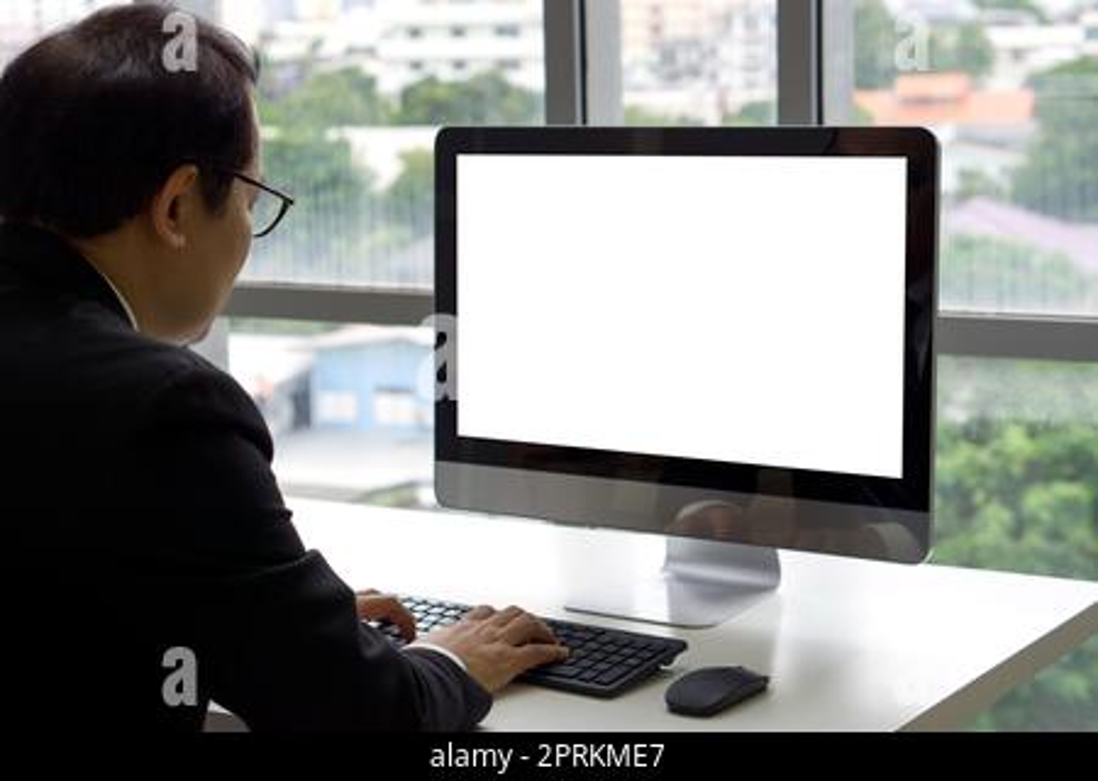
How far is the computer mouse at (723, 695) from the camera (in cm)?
168.2
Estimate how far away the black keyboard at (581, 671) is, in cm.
177.6
